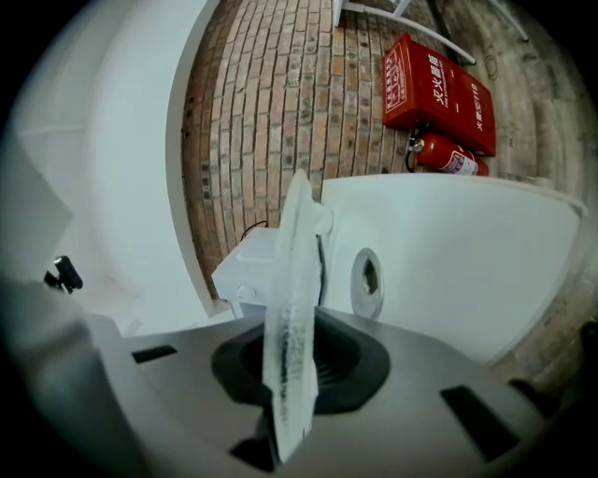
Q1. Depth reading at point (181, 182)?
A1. Approximately 540 mm.

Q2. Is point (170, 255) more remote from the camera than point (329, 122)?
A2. Yes.

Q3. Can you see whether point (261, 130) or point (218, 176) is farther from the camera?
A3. Point (218, 176).

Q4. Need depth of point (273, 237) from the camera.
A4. Approximately 477 mm.

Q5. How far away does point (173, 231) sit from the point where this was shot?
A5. Approximately 542 mm.

